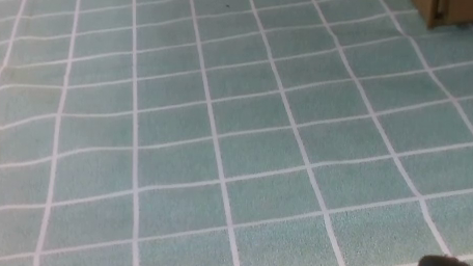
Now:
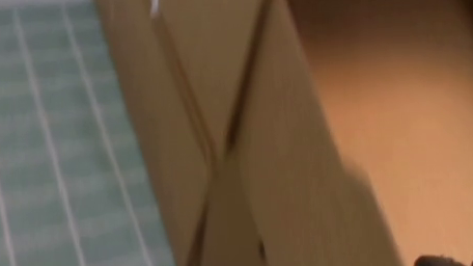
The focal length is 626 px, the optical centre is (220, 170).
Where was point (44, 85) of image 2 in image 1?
out of view
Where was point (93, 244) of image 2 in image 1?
[334, 8]
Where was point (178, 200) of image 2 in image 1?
out of view
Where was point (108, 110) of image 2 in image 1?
out of view
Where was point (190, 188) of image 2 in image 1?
out of view
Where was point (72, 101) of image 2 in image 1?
out of view
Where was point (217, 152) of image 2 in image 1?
out of view
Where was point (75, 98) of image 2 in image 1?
out of view
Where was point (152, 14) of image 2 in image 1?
out of view
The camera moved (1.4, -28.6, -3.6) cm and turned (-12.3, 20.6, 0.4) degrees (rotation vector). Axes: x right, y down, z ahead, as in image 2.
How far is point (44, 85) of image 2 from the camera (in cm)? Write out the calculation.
In image 1: out of view, so can't triangulate
Depth ≈ 58.3 cm
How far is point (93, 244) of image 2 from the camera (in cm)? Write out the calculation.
In image 1: (334, 8)
Lens distortion: small
Without the rotation = (334, 8) rotated by (12.3, -20.6, -0.4) degrees = (104, -148)
Disparity in y = -148 - 244 = -392 px
Pixels from centre = -148 - 170 = -318 px
Depth = (focal length * move down - pixels from centre * move ahead) / disparity = (626 * (-28.6) - (-318) * (-3.6)) / (-392) = (-17903.6 - 1144.8) / (-392) = -19048.4 / (-392) = 48.6 cm
